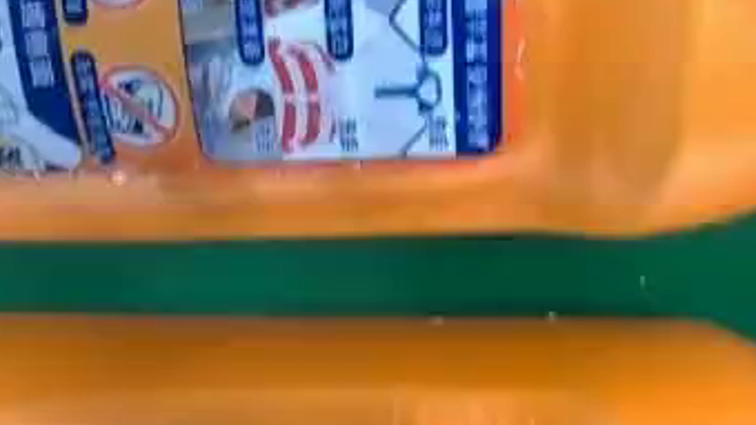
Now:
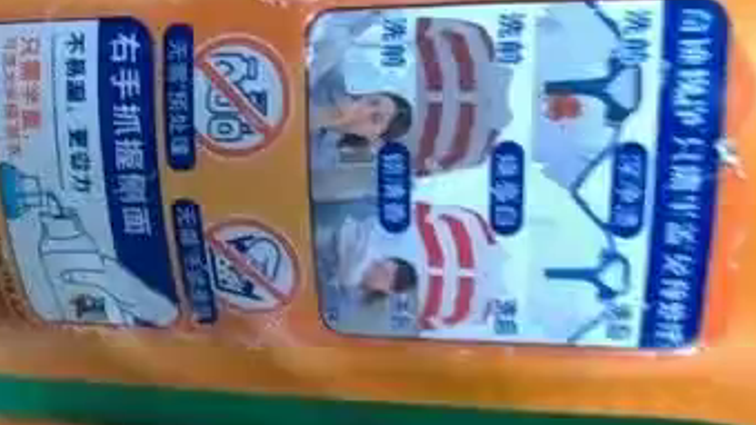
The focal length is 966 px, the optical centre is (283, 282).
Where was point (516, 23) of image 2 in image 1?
out of view
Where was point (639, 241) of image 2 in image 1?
[445, 58]
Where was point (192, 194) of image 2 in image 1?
[87, 46]
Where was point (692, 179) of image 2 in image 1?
[481, 3]
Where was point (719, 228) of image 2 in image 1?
[505, 42]
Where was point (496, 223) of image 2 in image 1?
[333, 52]
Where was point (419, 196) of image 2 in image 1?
[270, 34]
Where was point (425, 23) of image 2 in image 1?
out of view
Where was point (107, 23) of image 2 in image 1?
out of view
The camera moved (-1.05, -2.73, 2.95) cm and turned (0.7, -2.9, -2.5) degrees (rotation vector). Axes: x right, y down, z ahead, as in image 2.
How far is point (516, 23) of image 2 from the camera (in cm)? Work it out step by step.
Same point in image 1: out of view, so can't triangulate
Depth: about 12.1 cm
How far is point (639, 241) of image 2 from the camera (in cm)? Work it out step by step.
Same point in image 1: (445, 58)
Lens distortion: small
With the camera's turn undone = (445, 58) rotated by (-0.7, 2.9, 2.5) degrees = (505, 77)
Parallax in y = 77 - 241 = -164 px
Pixels from centre = 77 - 282 = -205 px
Depth = (focal length * move down - pixels from centre * move ahead) / parallax = (966 * (-2.73) - (-205) * 2.95) / (-164) = (-2637.18 - (-604.75)) / (-164) = -2032.43 / (-164) = 12.4 cm
